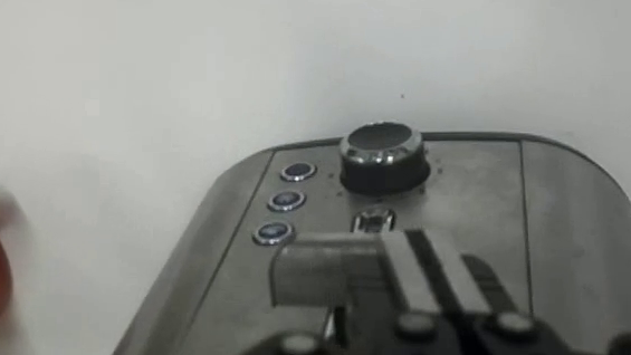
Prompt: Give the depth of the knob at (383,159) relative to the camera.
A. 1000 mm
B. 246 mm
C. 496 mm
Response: B.

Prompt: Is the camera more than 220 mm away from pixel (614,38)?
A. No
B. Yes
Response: B.

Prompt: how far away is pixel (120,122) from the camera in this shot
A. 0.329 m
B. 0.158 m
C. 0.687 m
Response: A.

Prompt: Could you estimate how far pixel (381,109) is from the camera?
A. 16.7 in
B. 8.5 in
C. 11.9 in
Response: C.

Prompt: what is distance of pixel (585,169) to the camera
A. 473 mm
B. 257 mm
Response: B.

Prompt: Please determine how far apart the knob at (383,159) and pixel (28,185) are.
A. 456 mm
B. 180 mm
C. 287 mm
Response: B.

